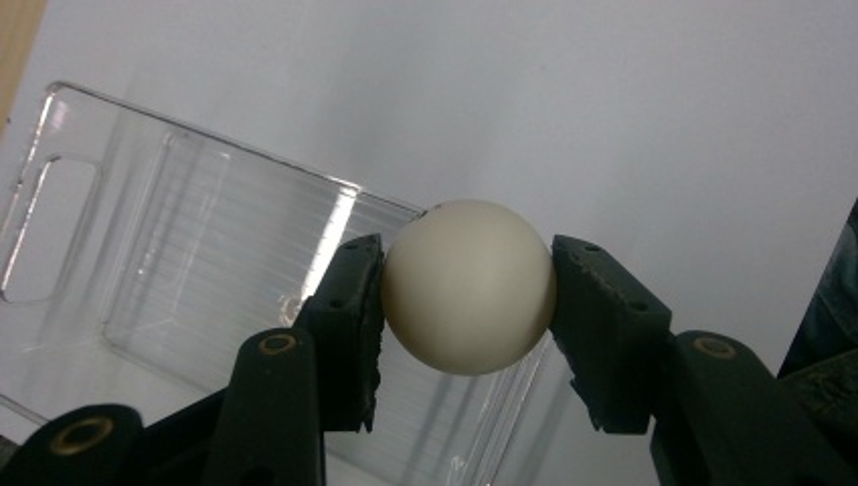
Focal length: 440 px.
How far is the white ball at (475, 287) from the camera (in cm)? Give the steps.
Actual span ≈ 3.3 cm
Endpoints: (383, 287), (553, 287)
Apparent span = 553 − 383 = 170 px
Distance from the camera = focal length × actual span ÷ apparent span = 440 × 3.3 ÷ 170 = 8.5 cm
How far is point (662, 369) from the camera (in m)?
0.06
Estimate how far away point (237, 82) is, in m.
0.28
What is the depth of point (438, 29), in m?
0.26
